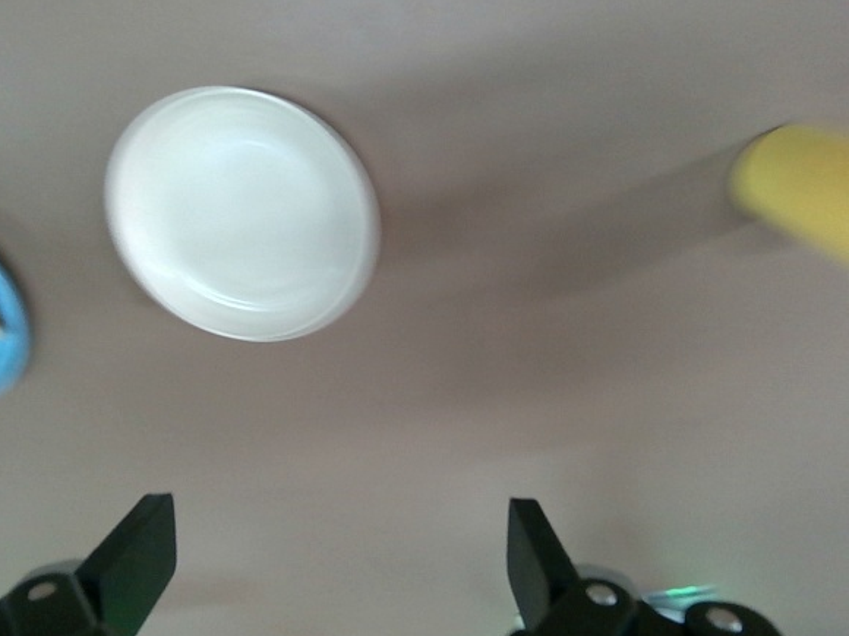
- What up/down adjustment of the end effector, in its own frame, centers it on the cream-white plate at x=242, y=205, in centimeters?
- Up by 10.3 cm.
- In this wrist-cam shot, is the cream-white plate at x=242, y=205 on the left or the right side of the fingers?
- Left.
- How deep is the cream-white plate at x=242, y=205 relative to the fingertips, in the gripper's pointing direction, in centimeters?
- 29.1 cm.
